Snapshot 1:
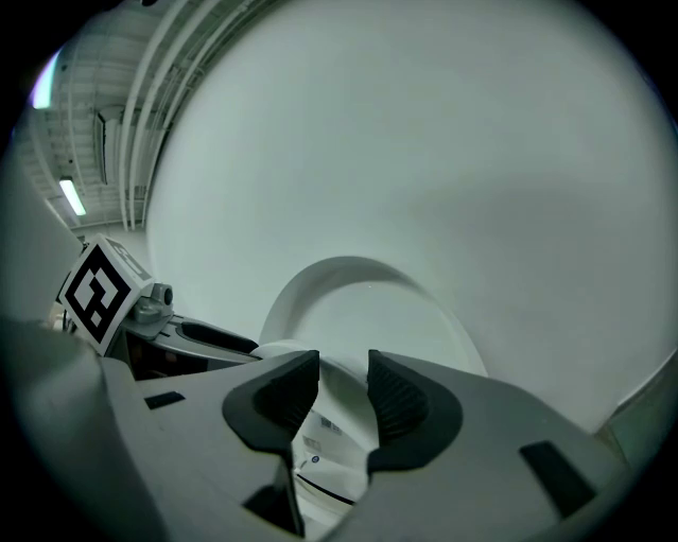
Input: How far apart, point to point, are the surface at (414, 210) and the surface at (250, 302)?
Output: Just about 407 millimetres.
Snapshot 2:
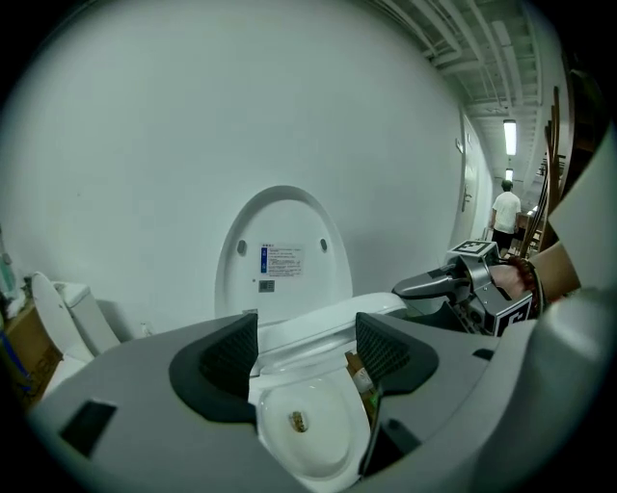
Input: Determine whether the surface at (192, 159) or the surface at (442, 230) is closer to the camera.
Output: the surface at (192, 159)
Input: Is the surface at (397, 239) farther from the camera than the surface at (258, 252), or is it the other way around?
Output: The surface at (397, 239) is more distant.
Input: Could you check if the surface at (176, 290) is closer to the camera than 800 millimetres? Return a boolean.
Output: True
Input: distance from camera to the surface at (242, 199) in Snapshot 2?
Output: Maybe 431 millimetres.
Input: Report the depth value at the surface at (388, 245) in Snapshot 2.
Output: Looks like 777 millimetres.
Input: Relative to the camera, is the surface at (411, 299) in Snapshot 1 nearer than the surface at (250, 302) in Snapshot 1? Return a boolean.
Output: True
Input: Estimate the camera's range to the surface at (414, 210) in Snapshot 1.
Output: About 202 millimetres from the camera.
